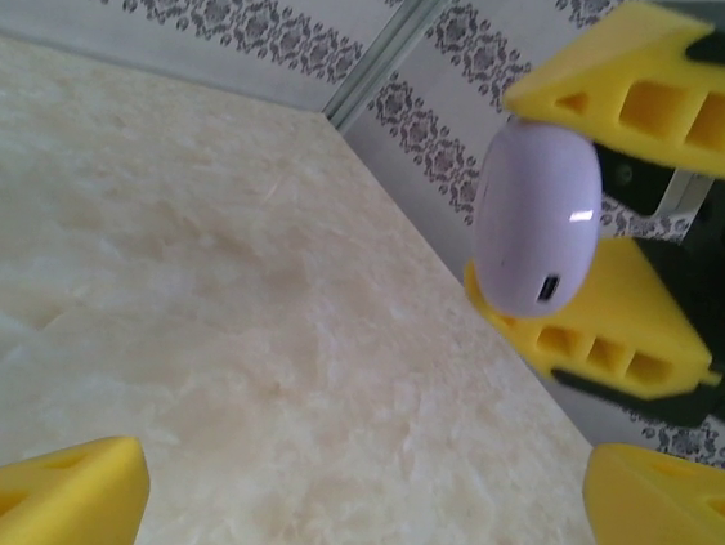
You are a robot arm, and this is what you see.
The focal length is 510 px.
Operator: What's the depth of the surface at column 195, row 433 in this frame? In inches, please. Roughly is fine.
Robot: 11
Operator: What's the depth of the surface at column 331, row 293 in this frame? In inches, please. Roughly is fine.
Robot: 18
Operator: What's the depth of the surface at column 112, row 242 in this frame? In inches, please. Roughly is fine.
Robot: 13
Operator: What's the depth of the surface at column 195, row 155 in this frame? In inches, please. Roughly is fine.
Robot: 18
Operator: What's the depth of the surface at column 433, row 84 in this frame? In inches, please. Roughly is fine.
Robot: 29
